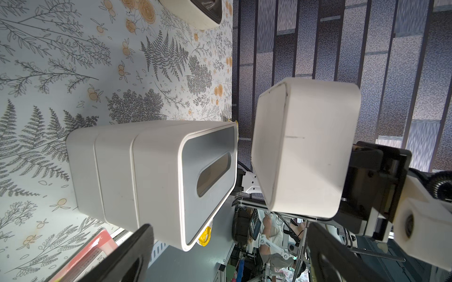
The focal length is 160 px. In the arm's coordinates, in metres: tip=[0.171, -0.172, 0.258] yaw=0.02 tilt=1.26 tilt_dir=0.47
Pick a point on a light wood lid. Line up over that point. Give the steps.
Light wood lid: at (305, 146)
Spot straight below the gripper: (24, 186)
Gap right in the image ≈ 0.057 m
Gap up in the image ≈ 0.044 m
Image right, in the arm's axes = (cos(yaw), sin(yaw)) = (cos(0.02), sin(0.02)) = (1.000, 0.020)
Image up, in the arm's axes = (-sin(yaw), cos(yaw)) = (-0.020, 1.000)
Move = gap right × image right + gap up × image up = 0.057 × (1.000, 0.020) + 0.044 × (-0.020, 1.000) = (0.056, 0.045) m
Goal = tip + move = (0.171, -0.172) + (0.056, 0.045) = (0.227, -0.127) m
Distance to move = √(0.056² + 0.045²) = 0.072 m
Lined up before the move (within 0.02 m)? 0.072 ≥ 0.02, so no
